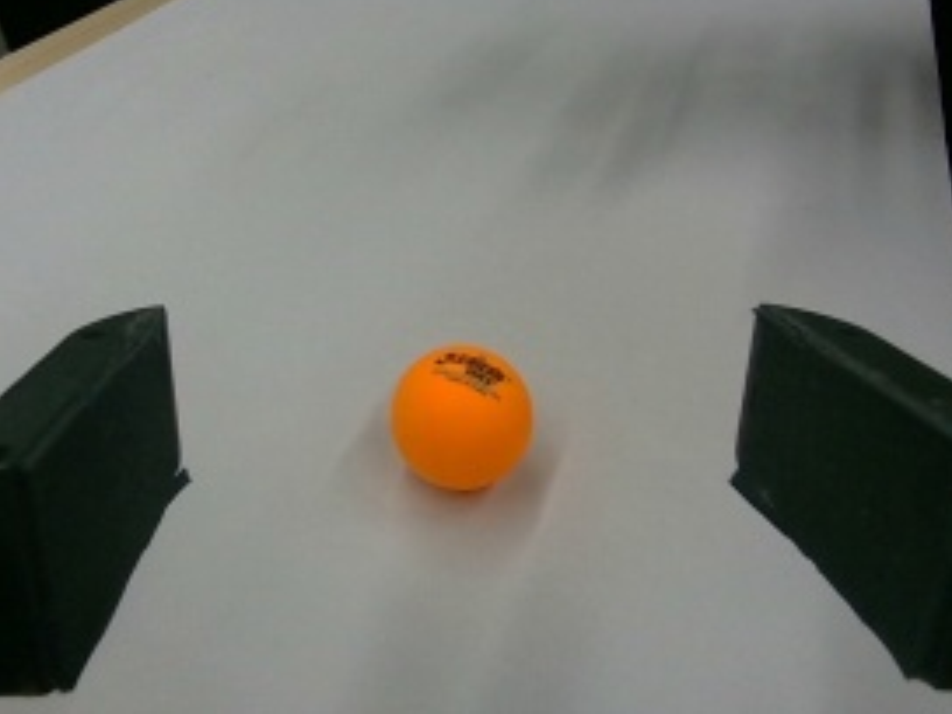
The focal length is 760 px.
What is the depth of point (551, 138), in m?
0.389
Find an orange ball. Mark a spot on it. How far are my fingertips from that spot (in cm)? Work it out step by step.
Where the fingertips would meet: pixel (468, 337), depth ~ 11.2 cm
Orange ball: pixel (463, 404), depth ~ 19.7 cm
Forward = object depth - fingertip depth = 19.7 - 11.2 = 8.5 cm
Right of the fingertips ~ 0.7 cm
Down from the fingertips ~ 2.2 cm
Total distance = sqrt(forward**2 + right**2 + down**2) = sqrt(8.5**2 + 0.7**2 + 2.2**2) = 8.8 cm
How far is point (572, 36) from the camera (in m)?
0.496
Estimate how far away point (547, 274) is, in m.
0.301
